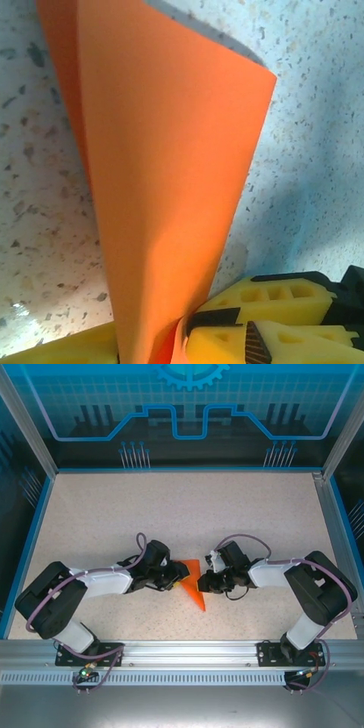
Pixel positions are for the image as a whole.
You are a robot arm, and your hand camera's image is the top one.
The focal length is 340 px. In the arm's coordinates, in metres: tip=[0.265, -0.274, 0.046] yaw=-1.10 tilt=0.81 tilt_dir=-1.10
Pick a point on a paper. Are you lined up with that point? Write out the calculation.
Paper: at (164, 159)
Spot straight below the gripper: (140, 294)
Offset right in the picture ~ 0.018 m
Offset up in the picture ~ 0.039 m
Picture right, in the arm's axes = (cos(yaw), sin(yaw)) = (cos(-1.10), sin(-1.10)) = (0.454, -0.891)
Picture up, in the arm's axes = (-sin(yaw), cos(yaw)) = (0.891, 0.454)
Move = offset right * picture right + offset up * picture up = 0.018 * (0.454, -0.891) + 0.039 * (0.891, 0.454) = (0.043, 0.002) m
Target = tip + move = (0.265, -0.274) + (0.043, 0.002) = (0.308, -0.272) m
Length of the move = sqrt(0.043**2 + 0.002**2) = 0.043 m
Lined up (within 0.02 m)? 0.043 >= 0.02, so no
